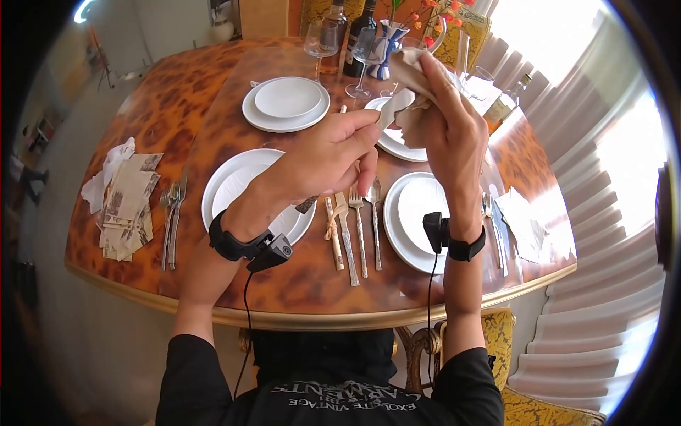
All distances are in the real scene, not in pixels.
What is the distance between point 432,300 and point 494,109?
26.04 inches

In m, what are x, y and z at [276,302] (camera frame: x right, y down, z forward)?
(-0.112, 0.154, 0.354)

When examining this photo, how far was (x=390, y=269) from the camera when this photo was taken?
0.41m

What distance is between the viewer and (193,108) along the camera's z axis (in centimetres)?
47.9

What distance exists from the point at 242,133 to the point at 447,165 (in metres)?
0.46

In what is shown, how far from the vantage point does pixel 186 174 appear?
0.41 meters

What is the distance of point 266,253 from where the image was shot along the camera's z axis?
0.24 m

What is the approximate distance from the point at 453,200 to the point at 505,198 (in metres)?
0.45

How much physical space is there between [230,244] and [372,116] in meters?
0.20

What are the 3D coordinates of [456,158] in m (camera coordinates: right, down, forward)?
(0.119, -0.058, 0.195)

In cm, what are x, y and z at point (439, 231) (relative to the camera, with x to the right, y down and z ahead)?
(14.6, 2.2, 29.6)

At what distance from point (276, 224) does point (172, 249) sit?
0.23m

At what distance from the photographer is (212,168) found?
0.43 meters

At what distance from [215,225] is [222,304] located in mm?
215

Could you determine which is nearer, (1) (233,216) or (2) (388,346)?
(1) (233,216)

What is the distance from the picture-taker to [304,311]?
36.1cm

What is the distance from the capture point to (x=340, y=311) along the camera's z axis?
367 mm

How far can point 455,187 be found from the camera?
219mm

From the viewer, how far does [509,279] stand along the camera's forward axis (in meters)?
0.42
